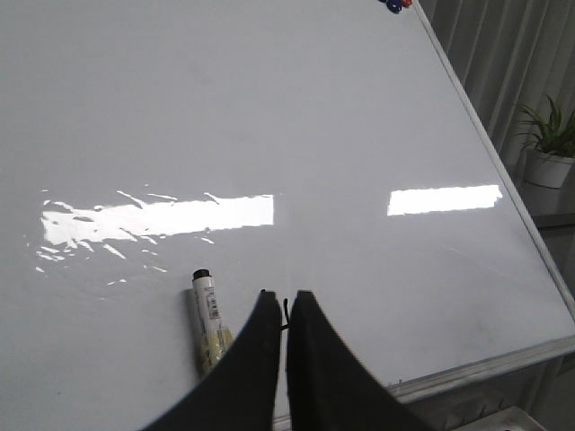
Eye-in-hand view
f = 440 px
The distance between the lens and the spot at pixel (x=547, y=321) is 22.4 inches.
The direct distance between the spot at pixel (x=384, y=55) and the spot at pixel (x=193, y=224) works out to 17.0 inches.
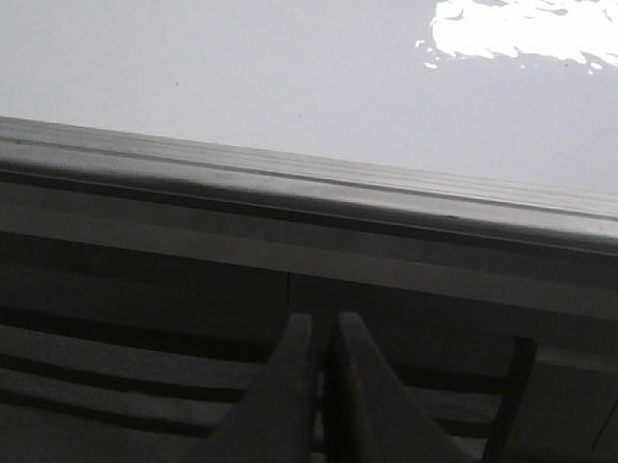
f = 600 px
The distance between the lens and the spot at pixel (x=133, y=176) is 9.5 inches.
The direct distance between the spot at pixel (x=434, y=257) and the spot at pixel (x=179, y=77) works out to 5.2 inches.
